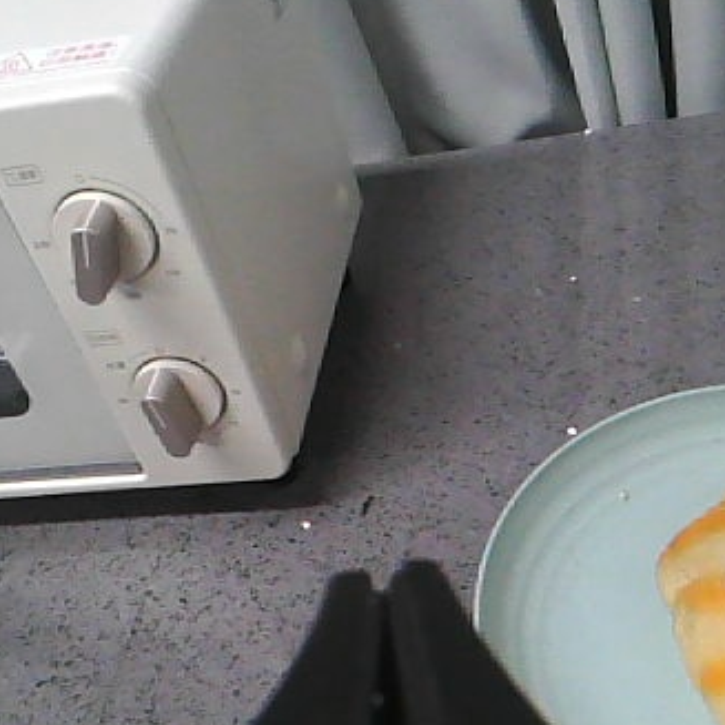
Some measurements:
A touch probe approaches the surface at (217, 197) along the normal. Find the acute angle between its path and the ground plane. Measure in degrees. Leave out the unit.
0

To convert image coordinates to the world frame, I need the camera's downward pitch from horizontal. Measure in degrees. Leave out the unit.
37

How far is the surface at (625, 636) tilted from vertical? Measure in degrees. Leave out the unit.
89

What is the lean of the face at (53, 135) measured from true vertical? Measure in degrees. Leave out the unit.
5

